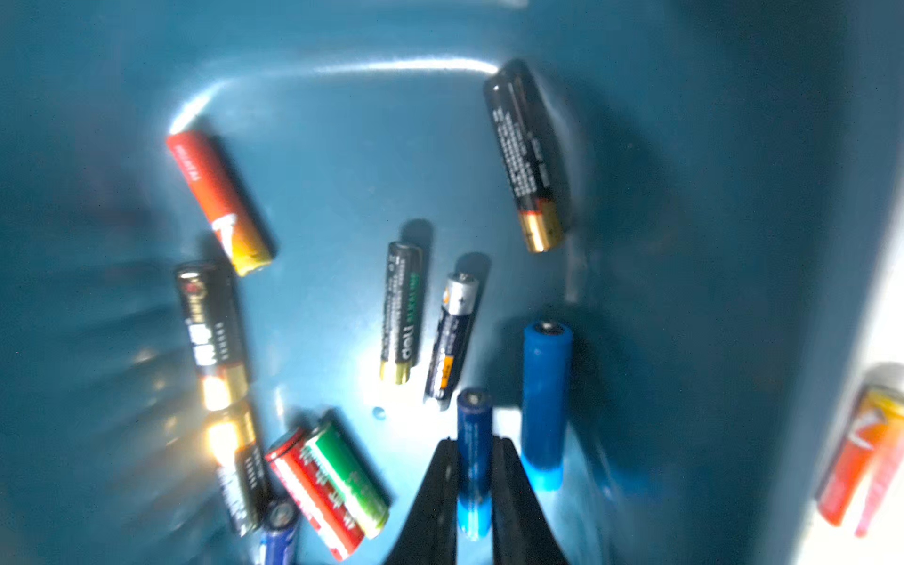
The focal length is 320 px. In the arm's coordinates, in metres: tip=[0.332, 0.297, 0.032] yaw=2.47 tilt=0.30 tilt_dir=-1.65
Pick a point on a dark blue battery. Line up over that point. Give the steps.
Dark blue battery: pixel (280, 524)
Spot straight below the gripper: (462, 458)
Gap right in the image ≈ -0.074 m
Gap up in the image ≈ -0.047 m
Image right, in the arm's axes = (cos(yaw), sin(yaw)) = (cos(2.47), sin(2.47)) = (-0.783, 0.622)
Image up, in the arm's axes = (-sin(yaw), cos(yaw)) = (-0.622, -0.783)
Move = gap right · image right + gap up · image up = -0.074 · (-0.783, 0.622) + (-0.047) · (-0.622, -0.783) = (0.087, -0.009) m
Goal = tip + move = (0.332, 0.297) + (0.087, -0.009) = (0.419, 0.288) m
Distance to move = √(0.087² + (-0.009)²) = 0.087 m
Lined up already (within 0.02 m)? 0.087 ≥ 0.02, so no
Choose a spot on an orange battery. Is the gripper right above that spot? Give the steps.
Orange battery: pixel (212, 187)
Spot straight below the gripper: (462, 458)
Gap right in the image ≈ -0.076 m
Gap up in the image ≈ 0.074 m
Image right, in the arm's axes = (cos(yaw), sin(yaw)) = (cos(2.47), sin(2.47)) = (-0.783, 0.622)
Image up, in the arm's axes = (-sin(yaw), cos(yaw)) = (-0.622, -0.783)
Move = gap right · image right + gap up · image up = -0.076 · (-0.783, 0.622) + 0.074 · (-0.622, -0.783) = (0.013, -0.105) m
Goal = tip + move = (0.332, 0.297) + (0.013, -0.105) = (0.345, 0.192) m
Distance to move = √(0.013² + (-0.105)²) = 0.106 m
Lined up (within 0.02 m)? 0.106 ≥ 0.02, so no
